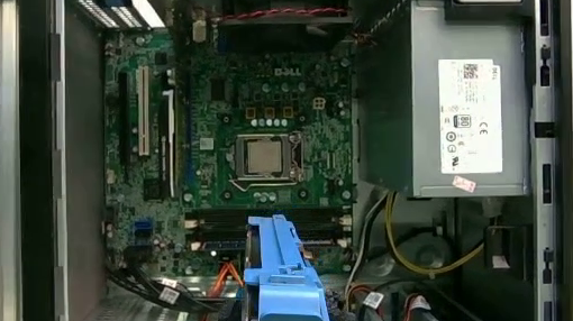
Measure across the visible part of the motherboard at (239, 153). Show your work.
Actual size ≈ 24.2 cm
Opposite edges: (106, 153), (352, 153)
Apparent size = 352 - 106 = 246 px
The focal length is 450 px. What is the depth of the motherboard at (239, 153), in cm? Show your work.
Depth = focal length * actual size / apparent size = 450 * 24.2 / 246 = 44.3 cm
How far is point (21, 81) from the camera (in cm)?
28.0
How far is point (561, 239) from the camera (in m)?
0.290
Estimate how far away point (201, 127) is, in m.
0.438
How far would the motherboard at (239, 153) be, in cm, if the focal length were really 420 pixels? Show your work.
Depth = focal length * actual size / apparent size = 420 * 24.2 / 246 = 41.3 cm
